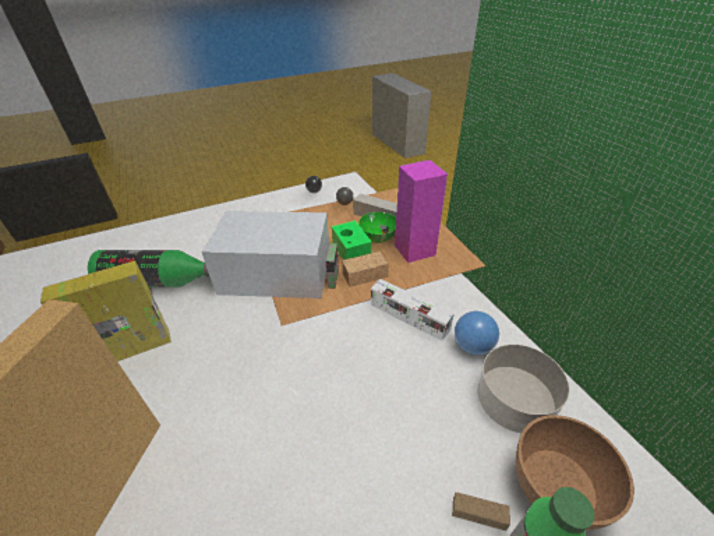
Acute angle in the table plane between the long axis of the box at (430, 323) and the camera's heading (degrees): 53
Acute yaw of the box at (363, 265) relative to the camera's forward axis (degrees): 71
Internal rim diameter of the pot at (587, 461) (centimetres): 10.6
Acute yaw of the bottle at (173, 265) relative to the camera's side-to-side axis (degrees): 2
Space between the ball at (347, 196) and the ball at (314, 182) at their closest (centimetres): 5.8
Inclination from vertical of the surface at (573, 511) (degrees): 90
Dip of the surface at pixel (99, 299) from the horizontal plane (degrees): 90
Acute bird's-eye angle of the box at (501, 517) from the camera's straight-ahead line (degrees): 74
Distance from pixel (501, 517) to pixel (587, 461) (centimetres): 13.3
